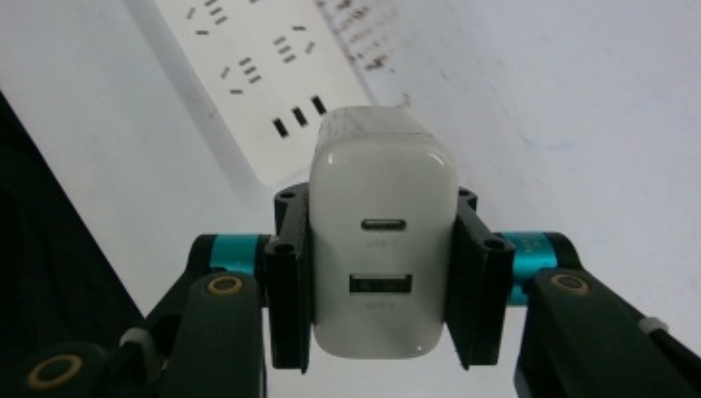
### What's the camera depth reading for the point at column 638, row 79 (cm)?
Around 30.0 cm

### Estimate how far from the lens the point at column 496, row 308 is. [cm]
Around 8.3 cm

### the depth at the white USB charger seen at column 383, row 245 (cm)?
Around 8.9 cm

